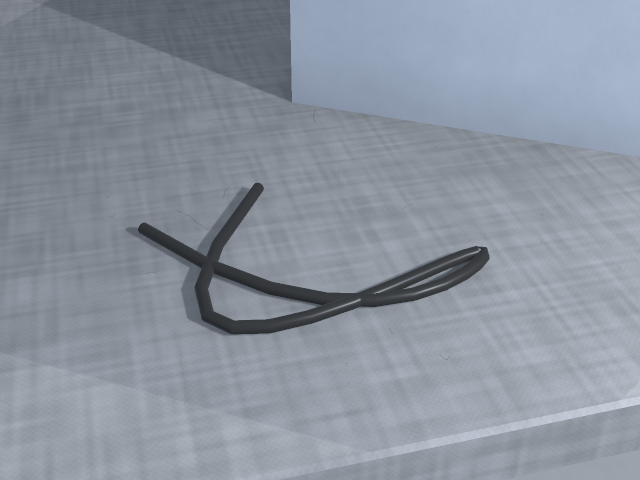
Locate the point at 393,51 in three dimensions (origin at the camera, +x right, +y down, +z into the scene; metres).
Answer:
(0.041, -0.105, 0.478)

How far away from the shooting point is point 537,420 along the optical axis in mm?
305

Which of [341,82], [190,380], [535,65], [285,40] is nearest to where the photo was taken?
[190,380]

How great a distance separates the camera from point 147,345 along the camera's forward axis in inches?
13.26

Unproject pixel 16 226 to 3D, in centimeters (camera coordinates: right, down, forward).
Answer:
(-14.4, -0.6, 40.6)

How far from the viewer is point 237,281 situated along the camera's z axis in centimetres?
36.7

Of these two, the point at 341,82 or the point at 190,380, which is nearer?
the point at 190,380

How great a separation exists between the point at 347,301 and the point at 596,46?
0.200m

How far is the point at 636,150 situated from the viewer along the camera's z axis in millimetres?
461

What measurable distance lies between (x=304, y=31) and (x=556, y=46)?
0.460ft

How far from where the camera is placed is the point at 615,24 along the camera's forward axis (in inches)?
16.91

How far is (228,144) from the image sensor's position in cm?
47.4

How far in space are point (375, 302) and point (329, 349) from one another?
0.103ft

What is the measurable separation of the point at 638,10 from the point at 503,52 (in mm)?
70

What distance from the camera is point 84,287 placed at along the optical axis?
1.205 feet

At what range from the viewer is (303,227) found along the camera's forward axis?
40.6cm

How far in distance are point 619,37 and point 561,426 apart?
219 mm

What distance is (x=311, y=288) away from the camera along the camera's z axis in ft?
1.204

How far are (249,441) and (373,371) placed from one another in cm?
5.7

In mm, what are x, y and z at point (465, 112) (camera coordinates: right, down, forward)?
(82, -72, 483)

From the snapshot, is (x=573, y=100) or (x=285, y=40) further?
(x=285, y=40)

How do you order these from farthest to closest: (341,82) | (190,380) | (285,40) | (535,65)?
(285,40), (341,82), (535,65), (190,380)

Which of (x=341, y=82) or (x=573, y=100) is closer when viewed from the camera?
(x=573, y=100)
